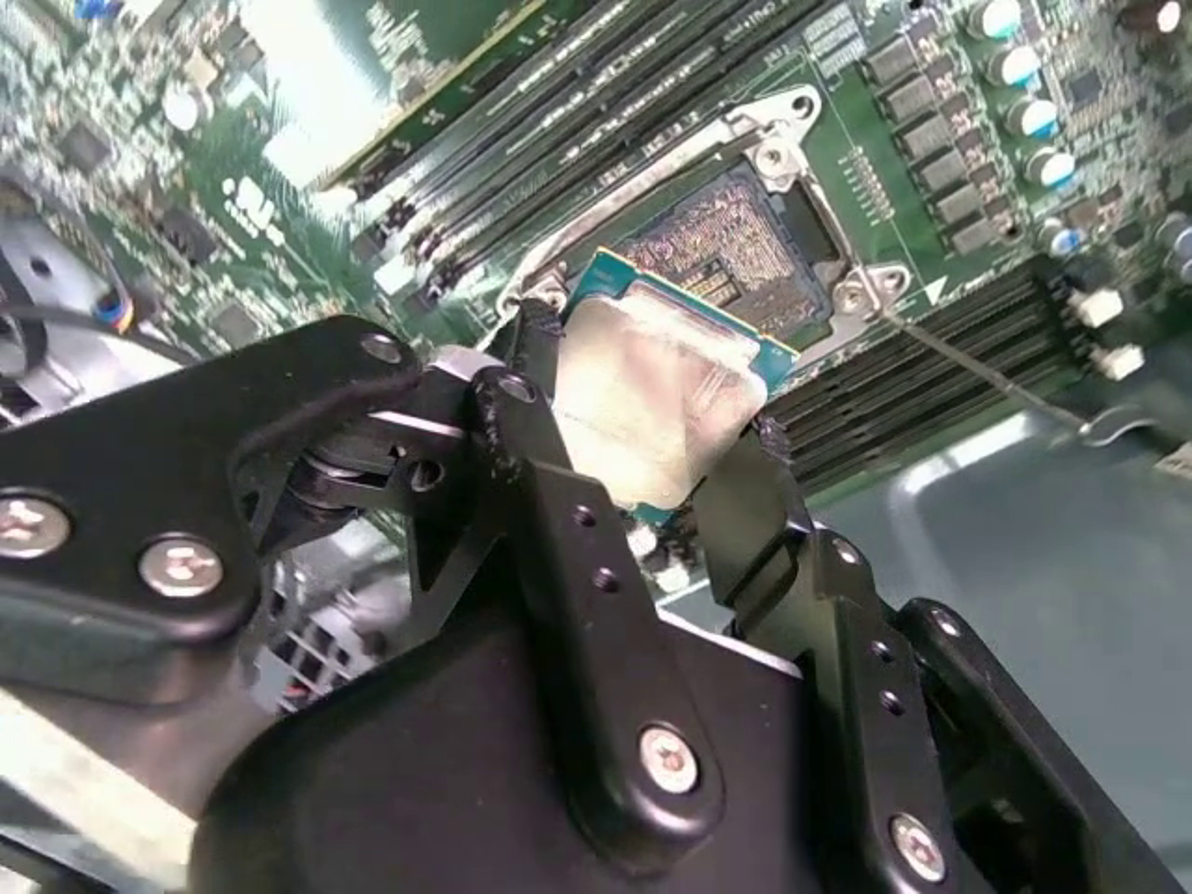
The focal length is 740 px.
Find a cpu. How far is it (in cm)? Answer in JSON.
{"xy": [652, 401], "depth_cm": 14.2}
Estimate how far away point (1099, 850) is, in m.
0.080
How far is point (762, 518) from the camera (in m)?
0.130
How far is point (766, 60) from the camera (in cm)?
17.8
